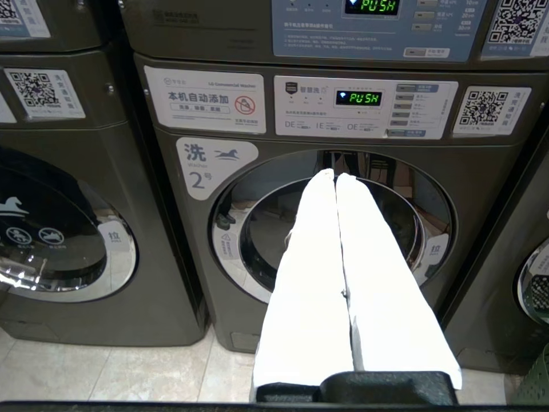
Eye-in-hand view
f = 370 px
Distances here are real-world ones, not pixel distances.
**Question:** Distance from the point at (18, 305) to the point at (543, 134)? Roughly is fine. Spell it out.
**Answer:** One thousand three hundred ninety-seven millimetres.

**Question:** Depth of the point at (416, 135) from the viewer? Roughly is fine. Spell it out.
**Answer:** Six hundred fourteen millimetres.

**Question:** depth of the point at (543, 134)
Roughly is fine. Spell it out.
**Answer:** Six hundred thirty-two millimetres.

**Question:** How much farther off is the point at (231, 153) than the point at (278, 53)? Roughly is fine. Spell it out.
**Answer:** One hundred thirty-eight millimetres.

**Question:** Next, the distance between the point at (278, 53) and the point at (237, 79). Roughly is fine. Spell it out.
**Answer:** Seventy-seven millimetres.

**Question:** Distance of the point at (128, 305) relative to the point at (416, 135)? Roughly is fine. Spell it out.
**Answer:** Nine hundred five millimetres.

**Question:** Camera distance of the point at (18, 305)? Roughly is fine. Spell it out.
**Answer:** One thousand one hundred forty-two millimetres.

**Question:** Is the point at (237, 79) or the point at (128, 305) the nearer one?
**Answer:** The point at (237, 79).

